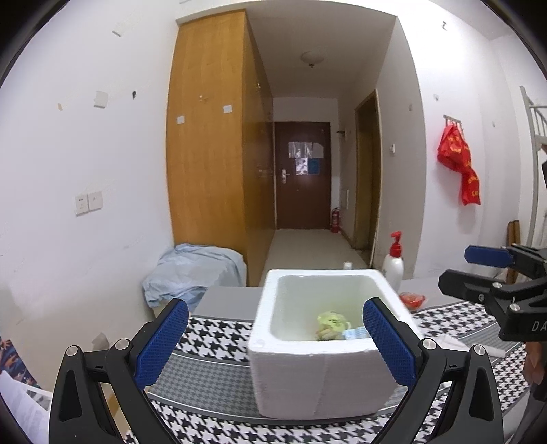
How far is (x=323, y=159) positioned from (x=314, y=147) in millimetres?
276

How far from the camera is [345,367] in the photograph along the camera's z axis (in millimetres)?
165

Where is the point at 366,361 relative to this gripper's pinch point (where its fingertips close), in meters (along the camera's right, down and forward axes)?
(0.087, 0.083, 0.031)

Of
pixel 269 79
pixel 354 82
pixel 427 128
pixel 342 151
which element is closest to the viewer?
pixel 427 128

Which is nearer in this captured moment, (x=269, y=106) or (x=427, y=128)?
(x=427, y=128)

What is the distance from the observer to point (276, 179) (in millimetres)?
3756

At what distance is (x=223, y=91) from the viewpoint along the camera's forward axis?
3.806 ft

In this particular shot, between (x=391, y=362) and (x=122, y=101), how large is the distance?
139.2cm

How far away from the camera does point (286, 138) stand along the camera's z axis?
352.9 cm

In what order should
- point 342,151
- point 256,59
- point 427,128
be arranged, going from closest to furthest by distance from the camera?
point 427,128 → point 256,59 → point 342,151

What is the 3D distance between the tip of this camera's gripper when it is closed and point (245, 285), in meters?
1.369

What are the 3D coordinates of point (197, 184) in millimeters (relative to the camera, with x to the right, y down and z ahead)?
(-547, -374, 1371)

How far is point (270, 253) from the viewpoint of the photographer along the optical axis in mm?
2818

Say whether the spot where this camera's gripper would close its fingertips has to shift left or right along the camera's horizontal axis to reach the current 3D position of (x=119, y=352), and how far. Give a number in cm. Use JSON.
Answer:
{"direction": "left", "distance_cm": 6.0}

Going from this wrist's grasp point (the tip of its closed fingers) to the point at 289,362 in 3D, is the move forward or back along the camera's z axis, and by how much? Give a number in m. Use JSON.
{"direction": "forward", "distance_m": 0.037}

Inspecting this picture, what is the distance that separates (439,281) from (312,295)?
0.220 meters

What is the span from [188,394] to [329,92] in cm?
402.3

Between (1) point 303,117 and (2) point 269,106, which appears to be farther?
(1) point 303,117

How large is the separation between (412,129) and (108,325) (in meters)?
2.325

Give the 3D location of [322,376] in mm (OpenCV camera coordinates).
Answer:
(46, 136, 170)

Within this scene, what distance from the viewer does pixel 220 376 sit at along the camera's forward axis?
292 millimetres

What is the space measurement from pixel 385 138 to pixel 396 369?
2.164 meters

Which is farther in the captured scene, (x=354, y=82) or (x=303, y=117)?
(x=303, y=117)

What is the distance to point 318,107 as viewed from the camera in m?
3.311

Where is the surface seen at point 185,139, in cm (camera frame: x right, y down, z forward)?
(-63.5, -69.5, 127.7)

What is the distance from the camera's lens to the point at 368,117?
2.208m

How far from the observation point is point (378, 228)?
80.01 inches
